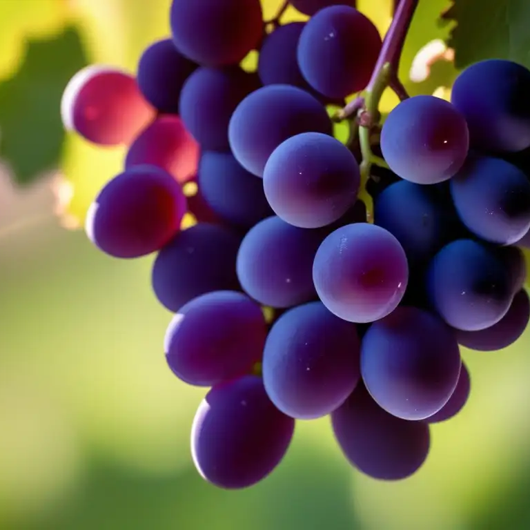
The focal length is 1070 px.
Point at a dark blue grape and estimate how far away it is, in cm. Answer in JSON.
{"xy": [310, 361], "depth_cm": 19.1}
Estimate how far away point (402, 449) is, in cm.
20.6
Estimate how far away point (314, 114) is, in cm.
19.9
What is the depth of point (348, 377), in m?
0.20
